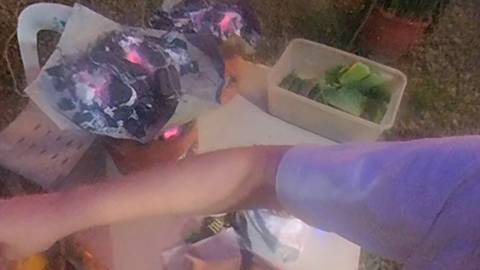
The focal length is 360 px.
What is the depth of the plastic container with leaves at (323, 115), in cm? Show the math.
Edge pixels: (269, 71), (395, 115)
Real size ≈ 30.8 cm
Size in the image = √((395 − 269)² + (115 − 71)²) = 133 px
Distance = focal length × real size ÷ size in the image = 360 × 30.8 ÷ 133 = 83.4 cm
